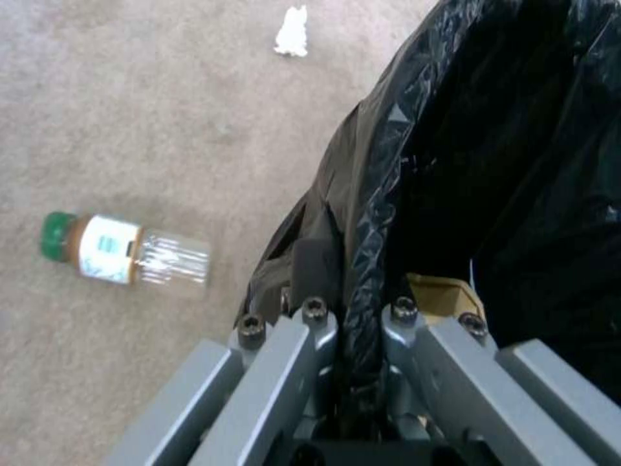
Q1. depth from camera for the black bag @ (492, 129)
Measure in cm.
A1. About 17.3 cm.

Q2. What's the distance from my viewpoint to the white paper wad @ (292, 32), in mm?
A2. About 543 mm.

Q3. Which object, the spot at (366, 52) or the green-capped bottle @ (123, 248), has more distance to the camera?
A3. The spot at (366, 52).

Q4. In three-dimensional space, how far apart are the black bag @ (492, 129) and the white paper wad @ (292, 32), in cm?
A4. About 44.7 cm.

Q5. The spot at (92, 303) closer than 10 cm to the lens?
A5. No.

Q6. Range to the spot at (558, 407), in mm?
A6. About 67 mm.

